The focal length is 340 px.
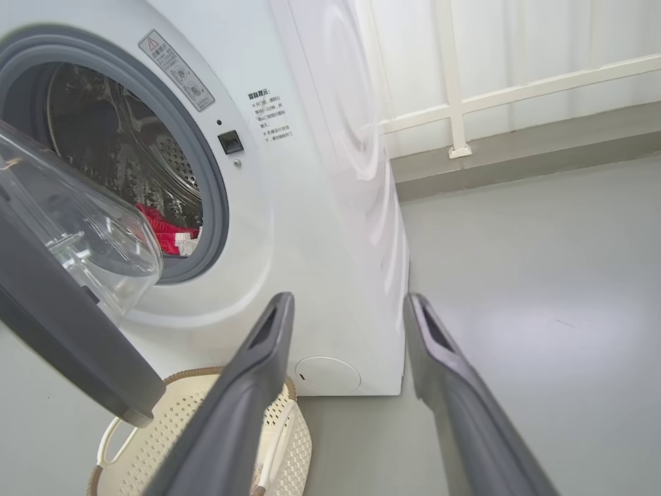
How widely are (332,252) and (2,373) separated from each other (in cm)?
137.1

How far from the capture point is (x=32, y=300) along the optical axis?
19.1 cm

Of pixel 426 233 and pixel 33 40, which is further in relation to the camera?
pixel 426 233

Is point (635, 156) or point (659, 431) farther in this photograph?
point (635, 156)

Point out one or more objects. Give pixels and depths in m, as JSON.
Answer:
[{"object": "gasket", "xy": [215, 207], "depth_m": 0.420}, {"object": "white railing", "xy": [456, 83], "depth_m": 1.119}]

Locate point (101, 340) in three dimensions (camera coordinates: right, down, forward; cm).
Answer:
(-15.5, 6.3, 22.5)

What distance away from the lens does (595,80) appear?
41.46 inches

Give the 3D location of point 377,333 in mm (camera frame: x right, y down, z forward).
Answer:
(65, 119, 466)

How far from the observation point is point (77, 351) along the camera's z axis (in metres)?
0.21

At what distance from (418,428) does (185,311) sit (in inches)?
16.39

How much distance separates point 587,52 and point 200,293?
132.6 centimetres

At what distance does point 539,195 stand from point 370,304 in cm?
78.9

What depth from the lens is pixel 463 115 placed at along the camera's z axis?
1158 millimetres

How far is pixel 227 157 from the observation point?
0.39 m

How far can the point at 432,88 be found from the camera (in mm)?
1198

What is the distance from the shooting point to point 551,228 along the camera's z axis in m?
0.82

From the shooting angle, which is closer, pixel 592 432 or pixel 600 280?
pixel 592 432

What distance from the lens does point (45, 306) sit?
0.646 feet
